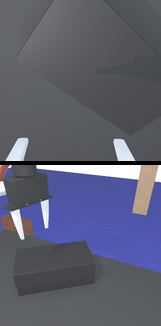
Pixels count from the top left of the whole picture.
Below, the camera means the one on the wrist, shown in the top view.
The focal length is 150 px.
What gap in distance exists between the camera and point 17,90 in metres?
0.294

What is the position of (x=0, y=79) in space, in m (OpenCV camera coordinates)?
(-0.153, -0.002, 0.280)

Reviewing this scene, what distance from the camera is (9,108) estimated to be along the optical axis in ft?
1.046

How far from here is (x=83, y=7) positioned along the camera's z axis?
0.489 ft

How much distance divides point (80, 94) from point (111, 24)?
96 mm

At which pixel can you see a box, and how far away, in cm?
(103, 64), 18.2 cm

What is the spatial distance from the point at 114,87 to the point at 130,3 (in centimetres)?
12.2

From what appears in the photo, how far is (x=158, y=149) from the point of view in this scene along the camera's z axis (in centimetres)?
39.8

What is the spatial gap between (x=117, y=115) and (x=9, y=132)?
0.272 metres

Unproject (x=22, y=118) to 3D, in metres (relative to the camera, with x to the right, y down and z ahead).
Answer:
(-0.132, 0.086, 0.334)

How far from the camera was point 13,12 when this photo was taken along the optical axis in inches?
8.67

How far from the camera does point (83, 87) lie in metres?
0.199

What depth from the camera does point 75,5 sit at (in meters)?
0.148

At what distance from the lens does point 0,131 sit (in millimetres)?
356

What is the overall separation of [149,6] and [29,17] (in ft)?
0.577
